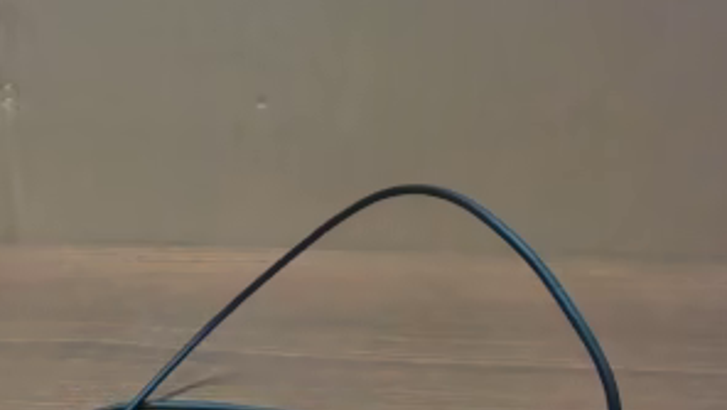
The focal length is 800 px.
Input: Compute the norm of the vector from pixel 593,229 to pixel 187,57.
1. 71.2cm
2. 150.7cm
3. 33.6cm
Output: 3. 33.6cm
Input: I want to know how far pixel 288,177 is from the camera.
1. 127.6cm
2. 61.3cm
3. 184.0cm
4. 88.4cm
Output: 2. 61.3cm
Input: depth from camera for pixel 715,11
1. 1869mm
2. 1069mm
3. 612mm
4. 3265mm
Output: 3. 612mm
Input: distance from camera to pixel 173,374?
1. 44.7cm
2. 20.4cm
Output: 1. 44.7cm
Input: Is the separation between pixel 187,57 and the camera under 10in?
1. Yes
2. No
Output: 2. No
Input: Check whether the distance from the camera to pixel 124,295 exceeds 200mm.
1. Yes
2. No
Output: 1. Yes
